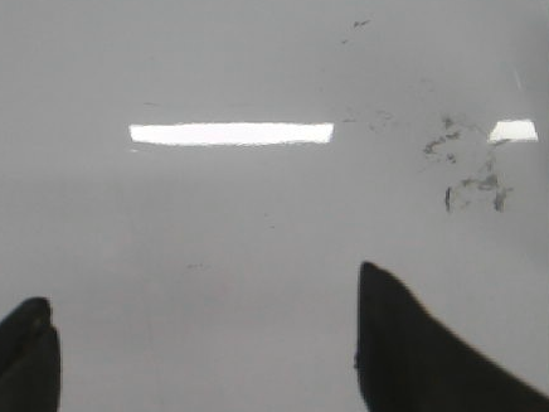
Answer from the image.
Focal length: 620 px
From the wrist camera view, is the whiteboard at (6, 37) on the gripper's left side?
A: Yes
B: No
A
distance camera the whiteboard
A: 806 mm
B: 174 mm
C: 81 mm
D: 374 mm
D
